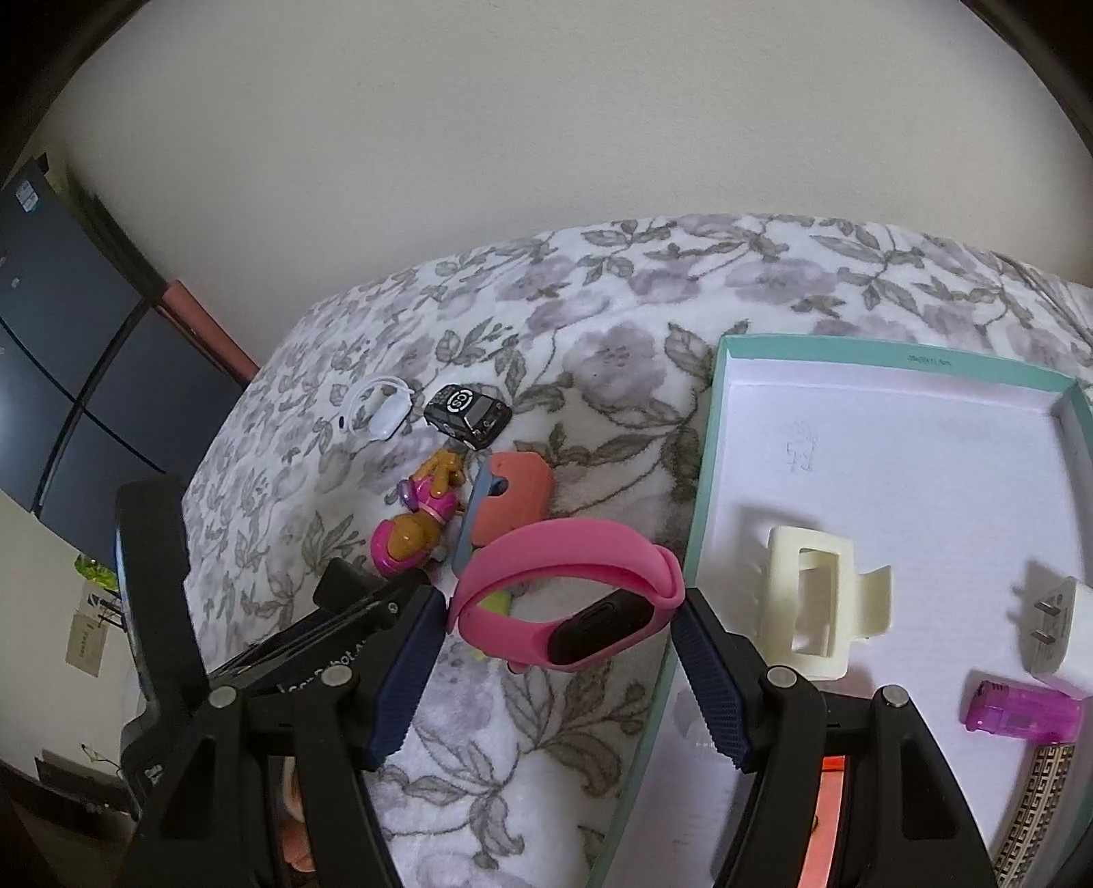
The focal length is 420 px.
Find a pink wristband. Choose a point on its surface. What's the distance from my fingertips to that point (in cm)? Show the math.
Where the fingertips would meet: at (558, 597), depth: about 12.9 cm
Pink wristband: at (598, 550), depth: about 9.6 cm
Forward = object depth - fingertip depth = 9.6 - 12.9 = -3.3 cm
Right of the fingertips: about 0.9 cm
Down from the fingertips: about -2.1 cm
Distance = sqrt(forward^2 + right^2 + down^2) = sqrt((-3.3)^2 + 0.9^2 + (-2.1)^2) = 4.0 cm
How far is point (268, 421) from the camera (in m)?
0.46
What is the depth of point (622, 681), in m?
0.16
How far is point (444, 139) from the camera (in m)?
0.34
